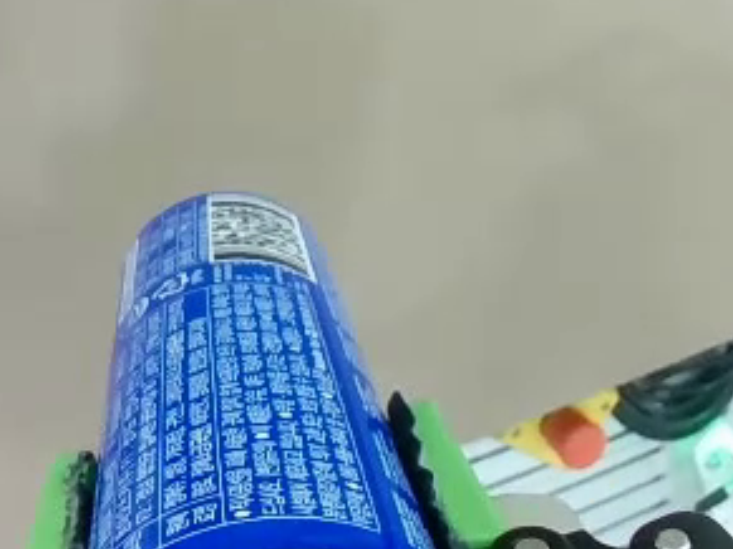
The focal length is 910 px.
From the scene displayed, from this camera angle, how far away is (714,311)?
1.929 feet

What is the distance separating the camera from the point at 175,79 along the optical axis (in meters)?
0.456

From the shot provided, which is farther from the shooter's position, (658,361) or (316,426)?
(658,361)

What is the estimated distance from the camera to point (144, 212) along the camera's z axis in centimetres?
47.3

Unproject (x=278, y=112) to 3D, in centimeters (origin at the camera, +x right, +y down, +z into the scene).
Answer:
(-4.6, -8.6, 47.5)

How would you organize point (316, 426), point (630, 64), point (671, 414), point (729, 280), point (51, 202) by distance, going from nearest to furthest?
point (316, 426)
point (51, 202)
point (630, 64)
point (729, 280)
point (671, 414)

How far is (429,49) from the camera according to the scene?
48.6 cm

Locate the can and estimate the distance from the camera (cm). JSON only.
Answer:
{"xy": [240, 429], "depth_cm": 12.3}

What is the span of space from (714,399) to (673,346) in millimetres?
197

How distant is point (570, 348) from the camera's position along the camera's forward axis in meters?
0.566

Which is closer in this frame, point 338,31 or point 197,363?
point 197,363

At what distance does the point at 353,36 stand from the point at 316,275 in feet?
1.046

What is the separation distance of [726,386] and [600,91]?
0.357 m

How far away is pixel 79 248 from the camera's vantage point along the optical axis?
0.470m

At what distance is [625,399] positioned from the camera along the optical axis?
717mm

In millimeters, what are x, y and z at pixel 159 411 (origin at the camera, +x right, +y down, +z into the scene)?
(-30, 20, 131)

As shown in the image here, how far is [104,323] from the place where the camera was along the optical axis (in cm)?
48.7

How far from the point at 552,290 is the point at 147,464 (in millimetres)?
454
